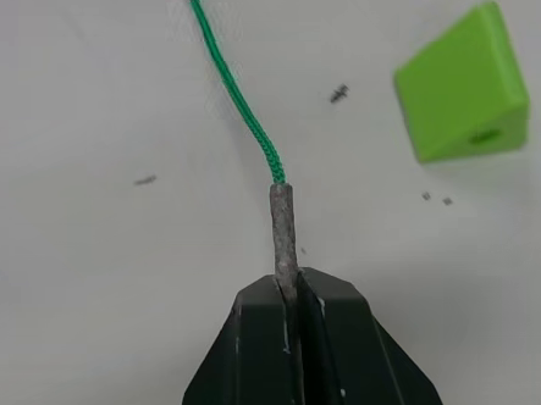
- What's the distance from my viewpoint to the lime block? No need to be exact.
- About 0.12 m.
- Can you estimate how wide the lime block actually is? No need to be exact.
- I'd say 0.03 m.
